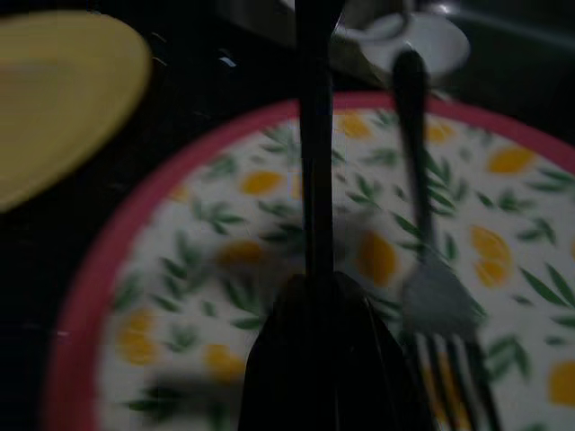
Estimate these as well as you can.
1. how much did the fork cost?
i can't tell what the fork cost from a photo.
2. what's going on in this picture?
a fork rests on a white plate with a fruit and leaf pattern and a pinkish-red rim, with a yellow plate off to the left and a dark object in front of the camera.
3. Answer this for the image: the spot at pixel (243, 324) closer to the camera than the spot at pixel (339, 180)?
yep
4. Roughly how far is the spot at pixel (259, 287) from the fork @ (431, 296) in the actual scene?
6.4 cm
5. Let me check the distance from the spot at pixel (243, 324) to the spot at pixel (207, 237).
4.1 cm
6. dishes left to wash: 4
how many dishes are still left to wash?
there are 4 dishes left to wash.
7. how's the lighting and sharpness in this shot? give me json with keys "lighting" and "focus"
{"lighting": "dim", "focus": "blurry"}
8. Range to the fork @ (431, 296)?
12.9 cm
